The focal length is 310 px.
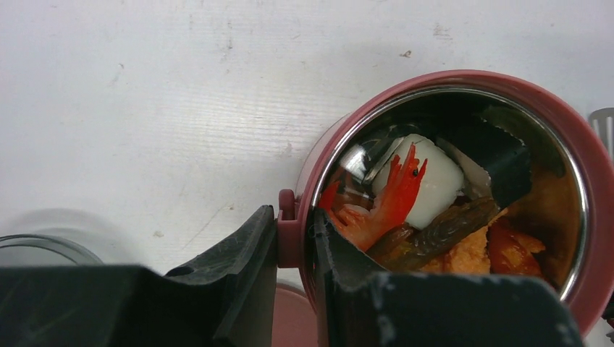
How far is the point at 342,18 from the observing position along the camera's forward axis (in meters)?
0.282

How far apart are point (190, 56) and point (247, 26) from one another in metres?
0.058

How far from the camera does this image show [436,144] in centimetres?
16.3

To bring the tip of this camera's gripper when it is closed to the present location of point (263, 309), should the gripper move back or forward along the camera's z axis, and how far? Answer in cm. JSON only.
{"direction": "back", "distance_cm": 5.0}

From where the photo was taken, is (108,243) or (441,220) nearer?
(441,220)

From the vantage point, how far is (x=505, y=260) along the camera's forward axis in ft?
0.519

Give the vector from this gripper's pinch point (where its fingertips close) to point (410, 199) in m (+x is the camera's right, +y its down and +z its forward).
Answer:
(0.056, -0.006, 0.000)

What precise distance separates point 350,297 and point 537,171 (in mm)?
164

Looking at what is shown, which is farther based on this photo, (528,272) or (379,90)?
(379,90)

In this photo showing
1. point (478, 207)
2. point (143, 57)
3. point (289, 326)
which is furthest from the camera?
point (289, 326)

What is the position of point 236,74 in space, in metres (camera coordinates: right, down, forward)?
(-0.062, -0.092, 0.281)

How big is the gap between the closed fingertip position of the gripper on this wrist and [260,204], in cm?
14.7

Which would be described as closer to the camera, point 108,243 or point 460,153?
point 460,153

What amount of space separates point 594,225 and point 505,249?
39 millimetres

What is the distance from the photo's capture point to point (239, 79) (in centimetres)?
28.1

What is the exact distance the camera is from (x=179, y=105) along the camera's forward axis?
28.0cm

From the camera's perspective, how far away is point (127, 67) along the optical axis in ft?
0.901

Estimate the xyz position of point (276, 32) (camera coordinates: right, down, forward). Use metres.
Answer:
(-0.025, -0.130, 0.280)

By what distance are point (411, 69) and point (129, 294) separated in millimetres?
304

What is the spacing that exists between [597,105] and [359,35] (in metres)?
0.244

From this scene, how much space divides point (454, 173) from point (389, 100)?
0.053m

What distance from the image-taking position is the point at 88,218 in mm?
283

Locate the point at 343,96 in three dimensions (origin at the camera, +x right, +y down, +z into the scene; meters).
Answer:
(0.035, -0.074, 0.288)

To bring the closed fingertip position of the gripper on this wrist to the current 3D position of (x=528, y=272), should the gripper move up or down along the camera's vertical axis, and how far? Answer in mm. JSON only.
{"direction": "down", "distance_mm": 31}

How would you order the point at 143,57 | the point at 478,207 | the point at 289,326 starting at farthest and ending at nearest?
1. the point at 289,326
2. the point at 143,57
3. the point at 478,207

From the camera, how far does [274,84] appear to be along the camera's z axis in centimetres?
28.3

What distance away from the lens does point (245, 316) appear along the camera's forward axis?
2.86 inches
